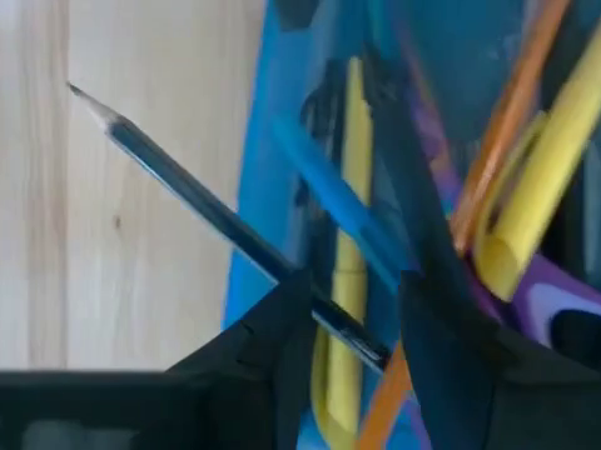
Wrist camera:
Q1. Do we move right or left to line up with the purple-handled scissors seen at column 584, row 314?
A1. Right

